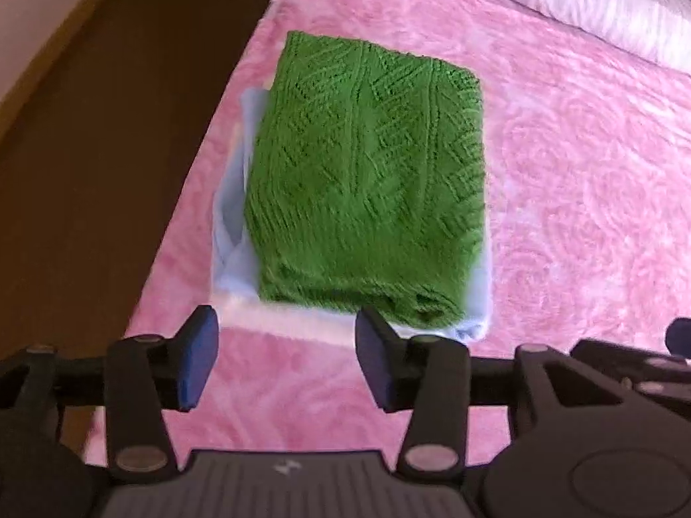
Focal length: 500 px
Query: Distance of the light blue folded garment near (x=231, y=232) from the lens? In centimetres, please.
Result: 39.4 cm
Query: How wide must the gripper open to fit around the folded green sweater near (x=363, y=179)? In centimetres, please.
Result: 19.4 cm
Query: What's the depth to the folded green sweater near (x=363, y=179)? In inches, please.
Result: 15.1 in
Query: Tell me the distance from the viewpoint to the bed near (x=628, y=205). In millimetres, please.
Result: 528 mm
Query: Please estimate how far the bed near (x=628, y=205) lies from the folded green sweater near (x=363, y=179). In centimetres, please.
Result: 40.7 cm
